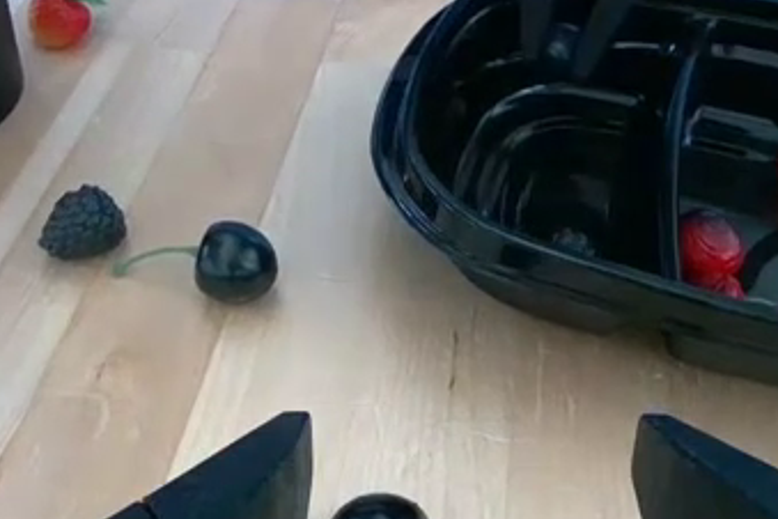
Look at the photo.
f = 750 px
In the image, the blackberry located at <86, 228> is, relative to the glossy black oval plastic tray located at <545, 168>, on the left.
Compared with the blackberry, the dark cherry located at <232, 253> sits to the right in the photo.
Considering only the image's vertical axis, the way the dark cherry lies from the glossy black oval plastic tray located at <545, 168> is down.
